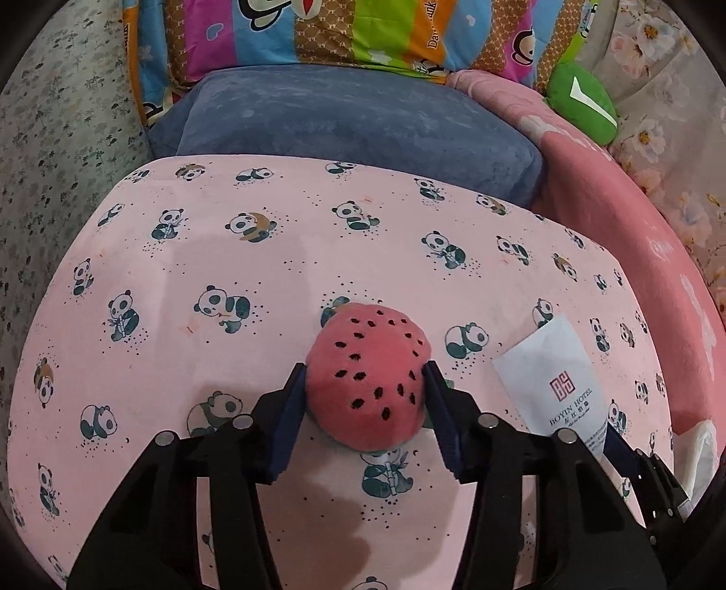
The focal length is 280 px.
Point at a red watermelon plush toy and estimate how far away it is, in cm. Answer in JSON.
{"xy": [368, 381], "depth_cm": 10.1}
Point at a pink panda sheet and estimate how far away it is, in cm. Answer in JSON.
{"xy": [191, 272], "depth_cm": 15.5}
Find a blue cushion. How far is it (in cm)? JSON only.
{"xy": [354, 123], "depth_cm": 32.7}
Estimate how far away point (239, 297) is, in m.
0.153
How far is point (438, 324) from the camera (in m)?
0.166
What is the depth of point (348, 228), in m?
0.197
